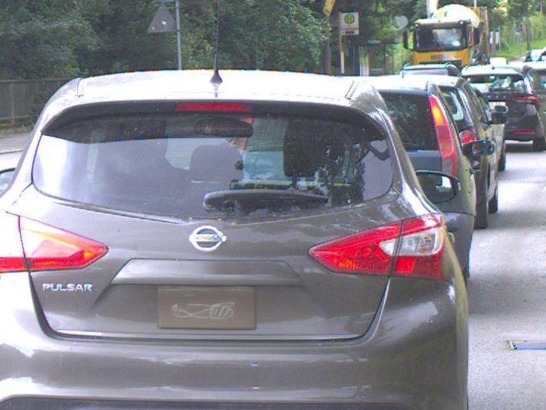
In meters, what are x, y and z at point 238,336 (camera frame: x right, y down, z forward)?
(-0.11, 0.42, 8.23)

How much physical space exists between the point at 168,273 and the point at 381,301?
0.69m

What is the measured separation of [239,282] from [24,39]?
5306 centimetres

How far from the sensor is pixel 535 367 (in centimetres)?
1353

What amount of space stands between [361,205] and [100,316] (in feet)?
3.07

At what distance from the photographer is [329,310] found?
8207 millimetres

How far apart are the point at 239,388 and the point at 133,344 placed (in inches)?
15.7

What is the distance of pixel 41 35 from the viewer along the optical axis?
58.0 metres

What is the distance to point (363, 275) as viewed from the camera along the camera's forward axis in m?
8.24

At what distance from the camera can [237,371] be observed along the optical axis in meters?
8.14

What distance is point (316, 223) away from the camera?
839cm

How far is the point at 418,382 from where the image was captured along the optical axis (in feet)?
26.9

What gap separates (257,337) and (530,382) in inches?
193

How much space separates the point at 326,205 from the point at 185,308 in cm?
60

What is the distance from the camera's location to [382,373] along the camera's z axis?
8142 mm

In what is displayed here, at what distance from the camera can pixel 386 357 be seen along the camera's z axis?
8.34 m

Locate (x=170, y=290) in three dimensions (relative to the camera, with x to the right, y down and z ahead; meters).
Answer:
(-0.33, 0.27, 8.19)

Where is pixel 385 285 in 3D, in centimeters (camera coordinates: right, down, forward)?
(36, 26, 828)
